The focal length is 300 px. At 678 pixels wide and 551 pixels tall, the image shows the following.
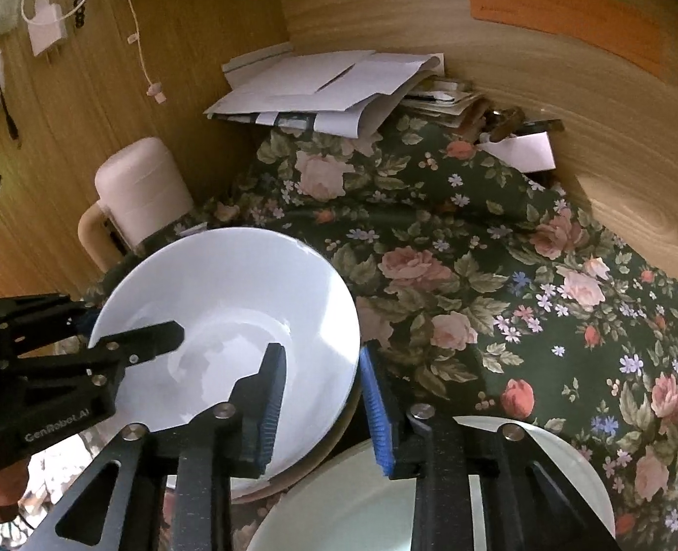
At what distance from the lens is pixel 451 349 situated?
187 mm

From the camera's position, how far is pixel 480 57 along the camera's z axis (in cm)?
22.3

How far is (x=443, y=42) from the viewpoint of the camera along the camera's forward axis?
23.3 centimetres

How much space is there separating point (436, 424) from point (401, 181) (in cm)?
20.5

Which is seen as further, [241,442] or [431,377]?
[431,377]

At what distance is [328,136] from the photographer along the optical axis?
0.238 metres

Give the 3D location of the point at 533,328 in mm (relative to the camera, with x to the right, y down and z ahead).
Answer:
(140, 37, 183)

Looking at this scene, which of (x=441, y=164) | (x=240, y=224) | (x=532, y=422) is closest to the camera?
(x=532, y=422)

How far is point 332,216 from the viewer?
0.977ft

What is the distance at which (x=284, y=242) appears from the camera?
0.502 ft

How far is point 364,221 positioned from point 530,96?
220mm

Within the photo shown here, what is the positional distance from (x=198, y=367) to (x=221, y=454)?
0.098 metres

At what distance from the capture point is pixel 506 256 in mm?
233

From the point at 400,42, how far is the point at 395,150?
0.166 m

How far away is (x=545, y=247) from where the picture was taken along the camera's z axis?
23.3cm

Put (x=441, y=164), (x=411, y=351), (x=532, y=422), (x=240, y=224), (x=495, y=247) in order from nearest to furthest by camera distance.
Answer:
1. (x=532, y=422)
2. (x=411, y=351)
3. (x=441, y=164)
4. (x=495, y=247)
5. (x=240, y=224)

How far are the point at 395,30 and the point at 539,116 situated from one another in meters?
0.178

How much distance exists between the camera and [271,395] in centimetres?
8.2

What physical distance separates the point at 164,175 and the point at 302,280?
179 millimetres

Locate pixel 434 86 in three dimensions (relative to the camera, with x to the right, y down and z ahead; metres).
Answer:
(0.086, -0.165, 0.221)

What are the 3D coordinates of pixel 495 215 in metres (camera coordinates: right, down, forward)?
(0.132, -0.050, 0.229)

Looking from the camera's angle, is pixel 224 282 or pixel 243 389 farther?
pixel 224 282

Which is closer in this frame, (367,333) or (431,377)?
(431,377)
